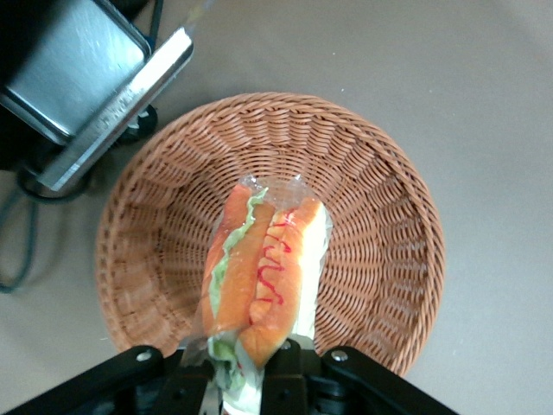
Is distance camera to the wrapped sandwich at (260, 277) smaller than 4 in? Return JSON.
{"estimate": false}
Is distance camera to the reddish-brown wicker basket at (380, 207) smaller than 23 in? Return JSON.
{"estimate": true}
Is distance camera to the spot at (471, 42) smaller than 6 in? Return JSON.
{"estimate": false}
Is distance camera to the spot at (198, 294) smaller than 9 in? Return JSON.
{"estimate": false}
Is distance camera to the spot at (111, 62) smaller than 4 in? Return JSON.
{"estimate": false}
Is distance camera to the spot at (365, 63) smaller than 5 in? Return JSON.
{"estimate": false}
